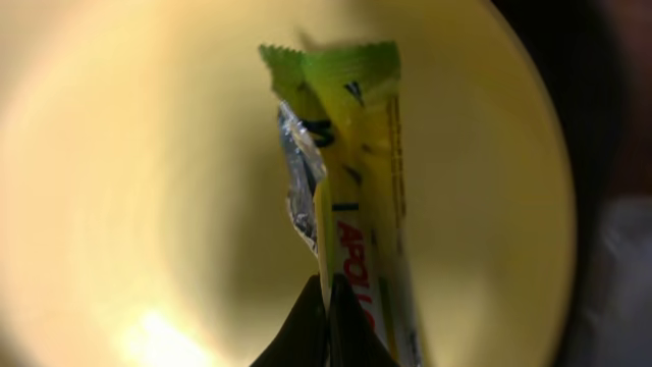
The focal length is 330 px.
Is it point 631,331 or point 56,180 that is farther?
point 631,331

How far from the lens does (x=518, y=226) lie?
0.354 feet

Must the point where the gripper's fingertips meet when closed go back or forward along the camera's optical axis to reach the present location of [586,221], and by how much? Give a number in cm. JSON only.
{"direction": "forward", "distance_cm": 2.2}

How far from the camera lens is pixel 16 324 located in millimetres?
95

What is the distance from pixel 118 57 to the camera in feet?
0.305

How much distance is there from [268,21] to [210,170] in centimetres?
4.8

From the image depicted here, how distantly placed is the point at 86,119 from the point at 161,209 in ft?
0.108

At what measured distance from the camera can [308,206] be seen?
4.08 inches

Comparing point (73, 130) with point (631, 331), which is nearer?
point (73, 130)

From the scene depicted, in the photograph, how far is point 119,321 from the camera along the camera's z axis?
0.100 meters

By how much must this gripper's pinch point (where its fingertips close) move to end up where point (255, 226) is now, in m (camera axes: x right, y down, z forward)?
(-0.021, -0.021, 0.011)

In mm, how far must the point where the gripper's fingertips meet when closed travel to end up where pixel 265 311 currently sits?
23

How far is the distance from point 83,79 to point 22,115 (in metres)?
0.018

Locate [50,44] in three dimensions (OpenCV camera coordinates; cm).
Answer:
(-7.3, -3.7, 8.8)

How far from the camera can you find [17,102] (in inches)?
3.49

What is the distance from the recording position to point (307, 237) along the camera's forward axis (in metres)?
0.105

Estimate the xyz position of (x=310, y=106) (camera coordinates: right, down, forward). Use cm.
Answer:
(-0.4, -2.4, 10.5)

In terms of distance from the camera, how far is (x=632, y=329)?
0.117m

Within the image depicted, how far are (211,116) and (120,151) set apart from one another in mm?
28

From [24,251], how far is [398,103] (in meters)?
0.119

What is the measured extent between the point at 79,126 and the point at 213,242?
0.166ft

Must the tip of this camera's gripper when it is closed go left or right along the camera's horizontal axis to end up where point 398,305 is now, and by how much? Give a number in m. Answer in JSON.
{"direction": "right", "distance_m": 0.025}

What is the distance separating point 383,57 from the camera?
0.102 m

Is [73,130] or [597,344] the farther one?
[597,344]

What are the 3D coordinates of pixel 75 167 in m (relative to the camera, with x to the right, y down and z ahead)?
(-0.072, -0.004, 0.095)
